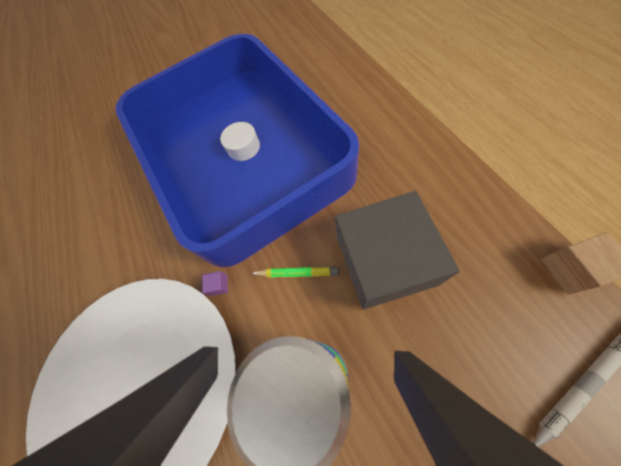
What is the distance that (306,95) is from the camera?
303 mm

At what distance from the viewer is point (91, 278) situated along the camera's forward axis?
29.6cm

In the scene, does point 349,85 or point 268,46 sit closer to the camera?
point 349,85

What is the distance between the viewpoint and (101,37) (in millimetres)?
489

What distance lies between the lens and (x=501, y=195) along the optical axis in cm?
27.7

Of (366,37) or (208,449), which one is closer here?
(208,449)

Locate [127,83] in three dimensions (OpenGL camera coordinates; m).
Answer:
(-0.288, 0.235, -0.426)

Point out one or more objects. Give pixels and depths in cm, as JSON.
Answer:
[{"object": "can", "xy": [289, 404], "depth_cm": 11.0}, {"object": "tray", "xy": [225, 183], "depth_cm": 32.2}, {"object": "pencil", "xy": [299, 272], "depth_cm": 26.2}, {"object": "marker", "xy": [579, 394], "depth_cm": 19.8}, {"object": "block", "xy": [214, 283], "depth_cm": 25.7}, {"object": "plate", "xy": [130, 357], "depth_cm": 25.3}]

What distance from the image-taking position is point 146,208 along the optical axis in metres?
0.325

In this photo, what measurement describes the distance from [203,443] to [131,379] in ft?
0.303

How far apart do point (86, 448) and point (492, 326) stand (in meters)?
0.269

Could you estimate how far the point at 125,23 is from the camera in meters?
0.498

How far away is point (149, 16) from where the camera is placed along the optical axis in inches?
19.58

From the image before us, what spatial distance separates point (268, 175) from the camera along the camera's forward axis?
319 mm

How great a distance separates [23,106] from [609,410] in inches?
31.40

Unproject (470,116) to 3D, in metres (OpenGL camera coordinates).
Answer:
(0.739, 0.537, -1.250)

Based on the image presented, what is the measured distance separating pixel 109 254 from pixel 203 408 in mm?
201

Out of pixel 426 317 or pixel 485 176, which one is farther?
pixel 485 176
